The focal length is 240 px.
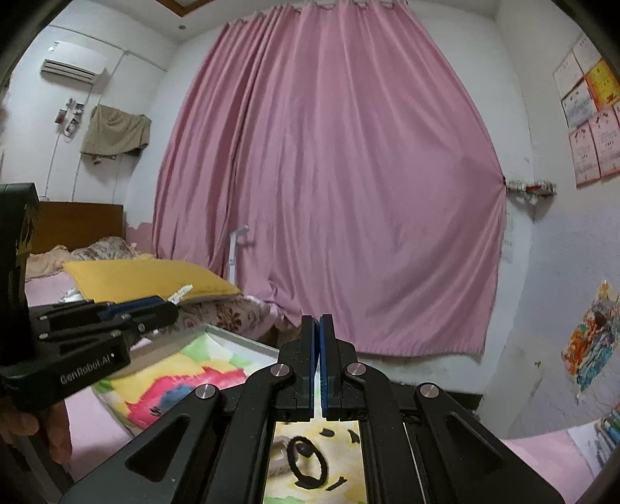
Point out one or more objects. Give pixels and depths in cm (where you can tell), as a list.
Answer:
- black ring-shaped tie [308,460]
- tray [239,340]: 38.6 cm

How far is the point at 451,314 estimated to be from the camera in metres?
1.068

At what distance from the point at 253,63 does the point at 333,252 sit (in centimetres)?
147.4

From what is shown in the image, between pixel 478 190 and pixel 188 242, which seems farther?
pixel 188 242

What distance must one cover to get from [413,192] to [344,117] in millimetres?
567

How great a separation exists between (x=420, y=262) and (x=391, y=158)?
55.3 centimetres

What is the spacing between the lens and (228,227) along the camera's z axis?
141.8cm

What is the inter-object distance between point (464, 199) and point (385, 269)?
562mm

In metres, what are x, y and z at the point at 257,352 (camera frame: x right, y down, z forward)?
(-0.092, 0.152, 0.373)

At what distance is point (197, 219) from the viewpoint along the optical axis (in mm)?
1524

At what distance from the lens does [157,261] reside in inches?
30.84

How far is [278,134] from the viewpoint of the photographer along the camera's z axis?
1.303 metres

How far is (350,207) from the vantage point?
48.29 inches

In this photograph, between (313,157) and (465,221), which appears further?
(313,157)

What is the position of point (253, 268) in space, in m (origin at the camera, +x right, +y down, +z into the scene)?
(-0.364, 0.040, 1.446)

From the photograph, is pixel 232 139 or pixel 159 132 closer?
pixel 232 139

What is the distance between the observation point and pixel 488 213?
0.975 metres

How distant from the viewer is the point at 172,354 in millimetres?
307
